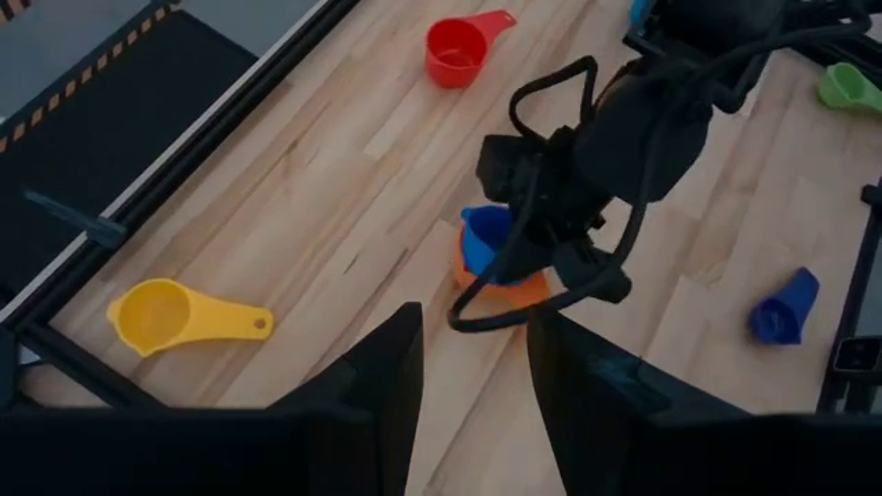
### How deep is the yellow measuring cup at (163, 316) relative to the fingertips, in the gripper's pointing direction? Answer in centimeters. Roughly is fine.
The remaining forward travel before the fingers are even with the yellow measuring cup at (163, 316) is 27 cm.

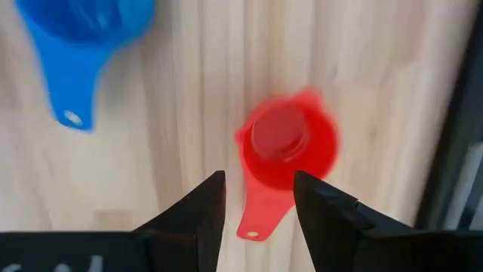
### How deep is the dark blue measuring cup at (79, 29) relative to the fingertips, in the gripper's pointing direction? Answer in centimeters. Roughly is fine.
The remaining forward travel before the fingers are even with the dark blue measuring cup at (79, 29) is 10 cm.

